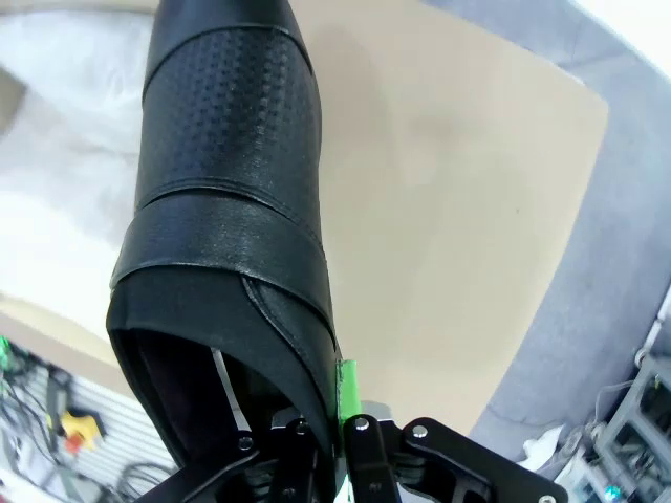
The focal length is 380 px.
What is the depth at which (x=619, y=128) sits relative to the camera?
115.7cm

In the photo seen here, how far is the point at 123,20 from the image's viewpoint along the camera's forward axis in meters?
0.241

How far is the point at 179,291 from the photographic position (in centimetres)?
8.4

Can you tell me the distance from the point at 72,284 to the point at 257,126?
37.2cm

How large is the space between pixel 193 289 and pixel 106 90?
0.886 feet

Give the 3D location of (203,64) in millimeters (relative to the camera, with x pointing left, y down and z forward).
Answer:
(42, -63, 107)

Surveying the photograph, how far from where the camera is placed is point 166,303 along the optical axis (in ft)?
0.270

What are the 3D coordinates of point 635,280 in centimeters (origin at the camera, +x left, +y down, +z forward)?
(-135.3, 9.6, 133.2)

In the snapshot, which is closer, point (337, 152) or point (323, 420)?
point (323, 420)

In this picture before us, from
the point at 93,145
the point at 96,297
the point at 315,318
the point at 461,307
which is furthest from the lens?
the point at 461,307

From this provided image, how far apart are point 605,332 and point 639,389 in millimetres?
427

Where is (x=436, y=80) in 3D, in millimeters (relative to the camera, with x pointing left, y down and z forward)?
(-106, -187, 358)

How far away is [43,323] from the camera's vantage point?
42.4cm

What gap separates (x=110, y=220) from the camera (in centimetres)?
29.5

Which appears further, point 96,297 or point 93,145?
point 96,297

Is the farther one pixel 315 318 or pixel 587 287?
pixel 587 287

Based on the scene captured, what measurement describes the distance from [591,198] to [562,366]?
0.742 m

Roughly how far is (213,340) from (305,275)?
0.105ft

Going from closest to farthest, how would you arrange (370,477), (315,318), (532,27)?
(370,477) → (315,318) → (532,27)

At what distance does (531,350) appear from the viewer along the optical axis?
1.411m

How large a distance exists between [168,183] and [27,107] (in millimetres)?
309

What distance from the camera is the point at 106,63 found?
0.802 feet

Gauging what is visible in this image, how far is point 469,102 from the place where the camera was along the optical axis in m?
0.364
